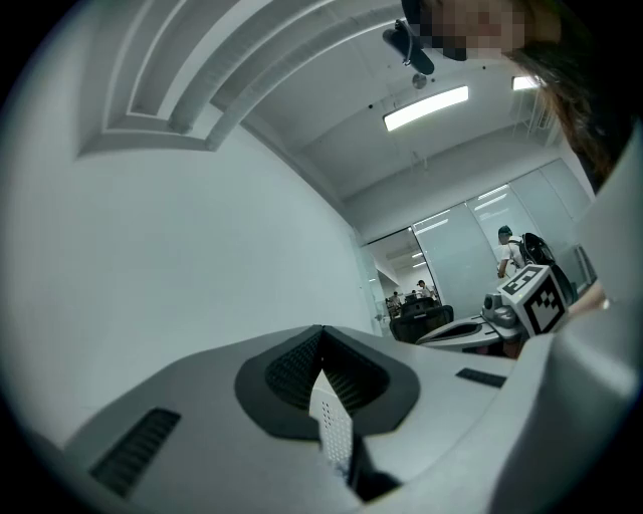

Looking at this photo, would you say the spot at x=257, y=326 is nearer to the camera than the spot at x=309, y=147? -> yes
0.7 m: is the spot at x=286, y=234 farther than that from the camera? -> yes
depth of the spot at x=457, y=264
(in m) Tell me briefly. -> 2.04 m or so.
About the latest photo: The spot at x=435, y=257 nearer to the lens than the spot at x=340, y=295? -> no
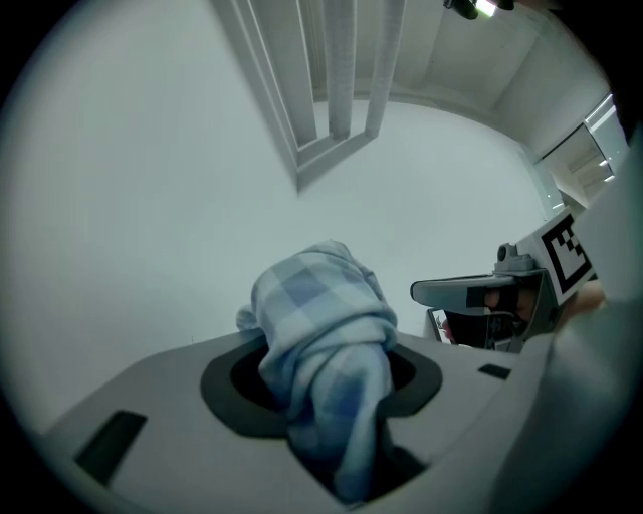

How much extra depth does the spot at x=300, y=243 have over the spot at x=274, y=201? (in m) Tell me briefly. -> 0.30 m behind.
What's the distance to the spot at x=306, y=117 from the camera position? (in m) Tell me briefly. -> Depth: 0.69 m.
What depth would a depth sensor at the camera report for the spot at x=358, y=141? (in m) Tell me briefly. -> The depth is 0.82 m.
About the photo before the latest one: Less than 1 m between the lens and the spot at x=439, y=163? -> no
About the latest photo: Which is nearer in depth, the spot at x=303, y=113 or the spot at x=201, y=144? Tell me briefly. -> The spot at x=201, y=144 is nearer.
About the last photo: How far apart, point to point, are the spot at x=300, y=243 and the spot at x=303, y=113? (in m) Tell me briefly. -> Around 0.74 m, point to point.
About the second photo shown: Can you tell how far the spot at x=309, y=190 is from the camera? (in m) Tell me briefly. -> Looks like 0.79 m.
